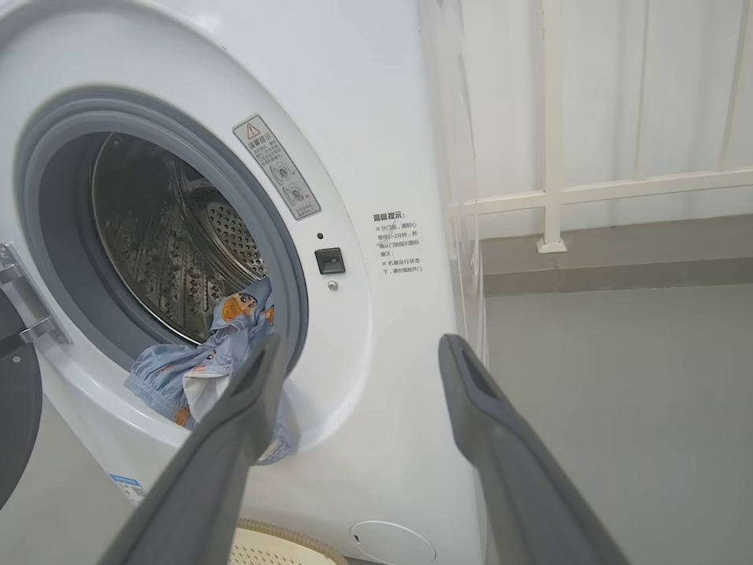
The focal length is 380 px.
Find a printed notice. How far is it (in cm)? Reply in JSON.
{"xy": [252, 132], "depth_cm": 28.0}
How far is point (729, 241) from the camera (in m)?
0.908
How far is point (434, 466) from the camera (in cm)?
37.8
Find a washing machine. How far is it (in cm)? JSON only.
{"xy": [106, 103], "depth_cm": 30.0}
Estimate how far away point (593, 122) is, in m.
0.940
